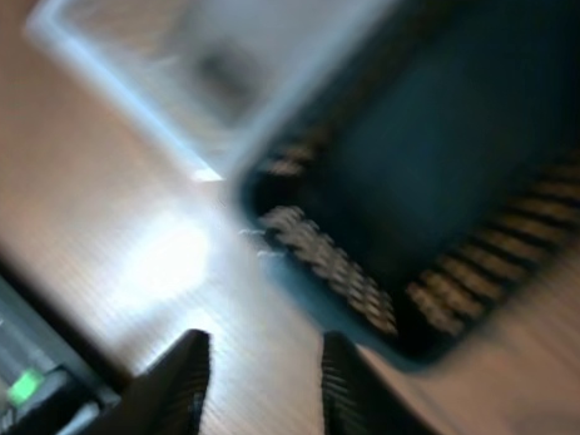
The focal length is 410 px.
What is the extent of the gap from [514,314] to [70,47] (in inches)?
11.51

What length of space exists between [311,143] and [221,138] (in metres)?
0.073

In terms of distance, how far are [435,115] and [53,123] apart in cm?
26.1

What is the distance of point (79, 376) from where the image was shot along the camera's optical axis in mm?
279

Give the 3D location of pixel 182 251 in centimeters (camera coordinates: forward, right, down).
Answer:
(28.0, -7.5, 2.4)

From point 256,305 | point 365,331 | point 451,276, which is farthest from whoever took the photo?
point 256,305

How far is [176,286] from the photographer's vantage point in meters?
0.283

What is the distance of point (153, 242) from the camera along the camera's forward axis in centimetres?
28.2

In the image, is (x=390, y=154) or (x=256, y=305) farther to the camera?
(x=256, y=305)

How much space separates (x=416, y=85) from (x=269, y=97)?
9.1cm

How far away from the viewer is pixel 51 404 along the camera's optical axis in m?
0.267

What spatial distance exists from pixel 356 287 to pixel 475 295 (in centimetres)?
6.0

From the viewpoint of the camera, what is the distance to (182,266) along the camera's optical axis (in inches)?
11.07

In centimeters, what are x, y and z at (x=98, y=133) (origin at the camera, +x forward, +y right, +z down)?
(27.9, -13.6, -6.0)

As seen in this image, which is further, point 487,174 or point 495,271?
point 487,174

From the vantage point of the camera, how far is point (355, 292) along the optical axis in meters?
0.216

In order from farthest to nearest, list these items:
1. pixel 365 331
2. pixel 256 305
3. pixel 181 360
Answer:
pixel 256 305, pixel 365 331, pixel 181 360

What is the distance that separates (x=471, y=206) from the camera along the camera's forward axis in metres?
0.254

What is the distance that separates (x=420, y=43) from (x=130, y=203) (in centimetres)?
21.6

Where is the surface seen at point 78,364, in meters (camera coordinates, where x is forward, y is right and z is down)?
(0.279, -0.150, 0.104)

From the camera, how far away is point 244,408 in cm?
28.7

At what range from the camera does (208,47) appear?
0.264 metres

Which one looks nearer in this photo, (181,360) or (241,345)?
(181,360)
